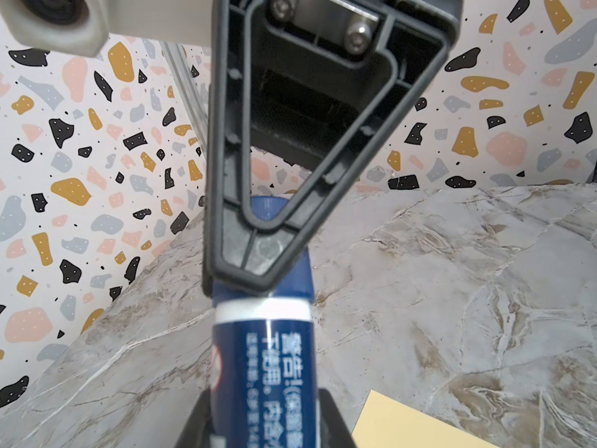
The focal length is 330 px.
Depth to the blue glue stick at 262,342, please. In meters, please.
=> 0.069
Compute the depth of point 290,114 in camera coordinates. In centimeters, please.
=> 11.7
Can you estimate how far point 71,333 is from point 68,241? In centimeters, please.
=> 14.6
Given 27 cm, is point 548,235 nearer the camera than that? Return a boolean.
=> false
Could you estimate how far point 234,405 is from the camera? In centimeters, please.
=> 6.6
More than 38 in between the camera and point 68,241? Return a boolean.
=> false
